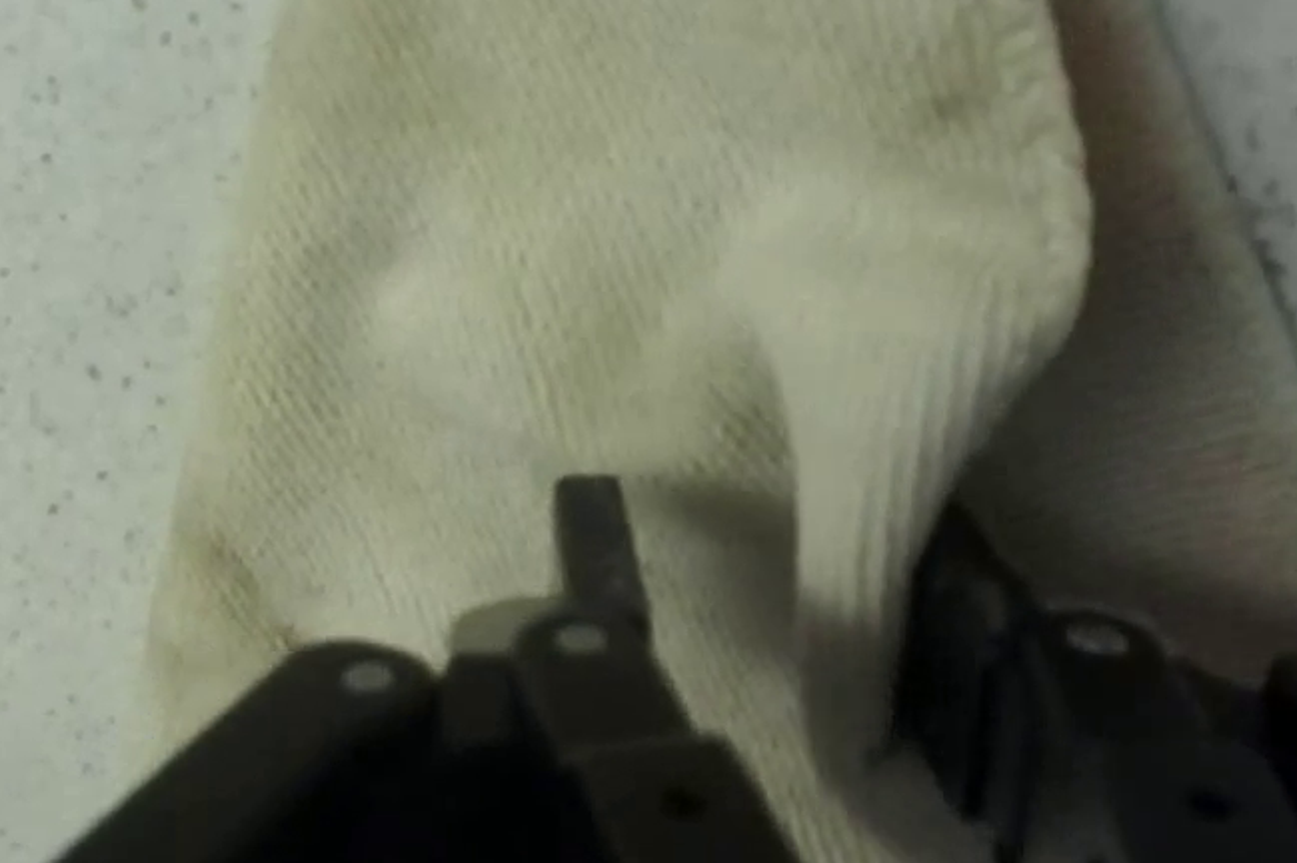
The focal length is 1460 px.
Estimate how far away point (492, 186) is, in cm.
18.8
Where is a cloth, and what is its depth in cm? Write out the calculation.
Location: (664, 242)
Edges: (253, 143), (1291, 360)
Size in pixels = √((1291 - 253)² + (360 - 143)²) = 1060 px
Physical size ≈ 12.7 cm
Depth = focal length · physical size / size in pixels = 1460 · 12.7 / 1060 = 17.5 cm
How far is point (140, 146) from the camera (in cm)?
21.6
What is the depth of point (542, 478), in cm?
19.6
